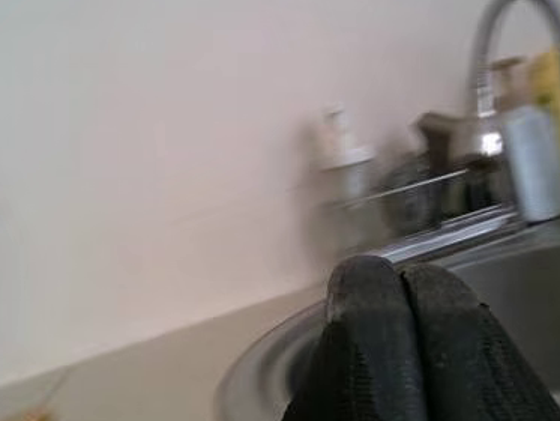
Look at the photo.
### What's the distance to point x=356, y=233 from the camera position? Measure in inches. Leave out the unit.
24.6

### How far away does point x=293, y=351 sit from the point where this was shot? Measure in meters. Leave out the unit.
0.468

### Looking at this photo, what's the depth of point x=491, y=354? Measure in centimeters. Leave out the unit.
6.5

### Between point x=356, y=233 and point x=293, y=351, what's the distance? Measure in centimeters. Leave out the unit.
19.0

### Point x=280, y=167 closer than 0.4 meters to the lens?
nope

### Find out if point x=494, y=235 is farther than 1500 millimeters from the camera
nope

